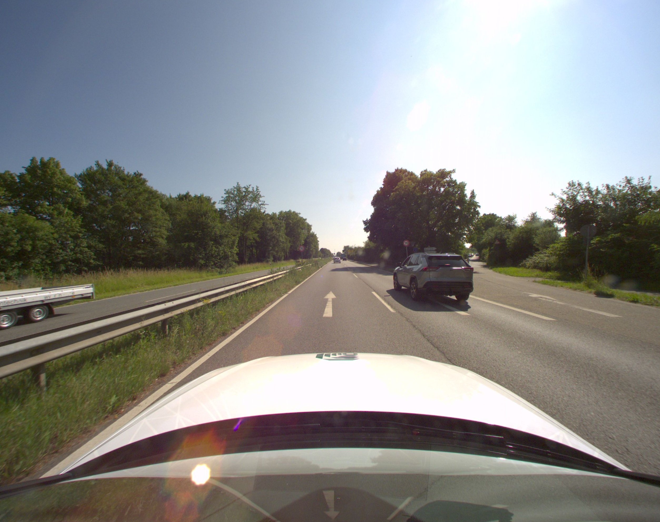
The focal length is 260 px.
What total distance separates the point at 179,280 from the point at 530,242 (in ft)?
132

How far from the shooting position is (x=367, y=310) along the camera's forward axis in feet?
24.0

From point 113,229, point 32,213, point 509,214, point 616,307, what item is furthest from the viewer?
point 509,214

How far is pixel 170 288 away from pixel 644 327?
72.2 ft

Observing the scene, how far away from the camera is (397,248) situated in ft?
130

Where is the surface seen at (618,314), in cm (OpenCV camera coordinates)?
(775, 140, 680)

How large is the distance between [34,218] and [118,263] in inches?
340

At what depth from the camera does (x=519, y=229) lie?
109ft

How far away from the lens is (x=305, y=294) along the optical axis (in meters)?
10.8

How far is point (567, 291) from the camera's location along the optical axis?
1124 centimetres

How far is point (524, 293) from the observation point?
10.5 m

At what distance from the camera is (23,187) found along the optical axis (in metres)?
23.1

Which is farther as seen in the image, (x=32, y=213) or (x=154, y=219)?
(x=154, y=219)

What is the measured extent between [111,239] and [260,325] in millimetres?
31769

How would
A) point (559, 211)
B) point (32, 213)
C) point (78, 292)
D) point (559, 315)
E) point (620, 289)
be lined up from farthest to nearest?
point (32, 213)
point (559, 211)
point (620, 289)
point (78, 292)
point (559, 315)

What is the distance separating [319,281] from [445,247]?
2261 cm

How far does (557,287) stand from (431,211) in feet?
77.4

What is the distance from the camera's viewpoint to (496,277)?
1984 cm

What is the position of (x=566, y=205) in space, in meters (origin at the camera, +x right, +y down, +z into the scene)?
(17.28, -4.04, 18.38)

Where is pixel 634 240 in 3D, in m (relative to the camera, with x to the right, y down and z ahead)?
(16.44, -1.07, 13.59)

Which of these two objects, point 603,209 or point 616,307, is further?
point 603,209

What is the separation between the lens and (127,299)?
12.8 metres

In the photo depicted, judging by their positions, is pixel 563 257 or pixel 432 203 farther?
pixel 432 203
